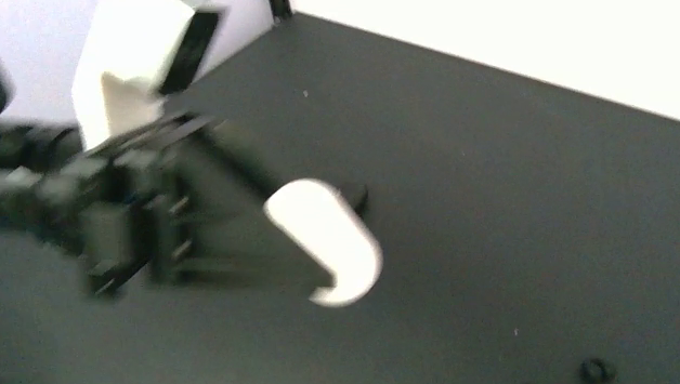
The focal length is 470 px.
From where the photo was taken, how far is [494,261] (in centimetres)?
48.4

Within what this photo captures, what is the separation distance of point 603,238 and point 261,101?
20.08 inches

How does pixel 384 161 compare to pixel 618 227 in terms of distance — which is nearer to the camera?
pixel 618 227

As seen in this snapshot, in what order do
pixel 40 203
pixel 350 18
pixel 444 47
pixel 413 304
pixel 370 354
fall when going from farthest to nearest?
pixel 350 18, pixel 444 47, pixel 413 304, pixel 370 354, pixel 40 203

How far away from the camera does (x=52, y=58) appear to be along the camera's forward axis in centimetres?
68.5

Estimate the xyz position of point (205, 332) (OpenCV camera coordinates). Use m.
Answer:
(-0.136, 0.143, 0.475)

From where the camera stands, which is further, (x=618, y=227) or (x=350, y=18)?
(x=350, y=18)

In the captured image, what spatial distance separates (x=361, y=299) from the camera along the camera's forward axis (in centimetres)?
47.6

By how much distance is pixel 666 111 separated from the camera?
60.5cm

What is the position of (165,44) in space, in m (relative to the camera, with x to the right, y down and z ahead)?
(-0.065, -0.055, 0.180)

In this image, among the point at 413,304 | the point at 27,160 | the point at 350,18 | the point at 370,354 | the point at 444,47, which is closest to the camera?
the point at 27,160

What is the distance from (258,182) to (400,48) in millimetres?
616

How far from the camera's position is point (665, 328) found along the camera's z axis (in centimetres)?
41.1

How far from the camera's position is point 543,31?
0.65 m

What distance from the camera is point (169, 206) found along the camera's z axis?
0.20 m

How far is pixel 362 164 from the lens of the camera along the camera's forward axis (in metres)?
0.61

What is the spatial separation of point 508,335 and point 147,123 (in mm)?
363

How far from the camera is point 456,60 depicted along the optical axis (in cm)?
74.1

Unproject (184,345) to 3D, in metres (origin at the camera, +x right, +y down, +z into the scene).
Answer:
(-0.155, 0.154, 0.468)

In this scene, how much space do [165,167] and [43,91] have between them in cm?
63.0

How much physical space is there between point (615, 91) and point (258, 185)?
23.47 inches

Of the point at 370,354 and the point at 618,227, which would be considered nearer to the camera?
the point at 370,354

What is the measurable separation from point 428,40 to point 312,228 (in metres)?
0.65
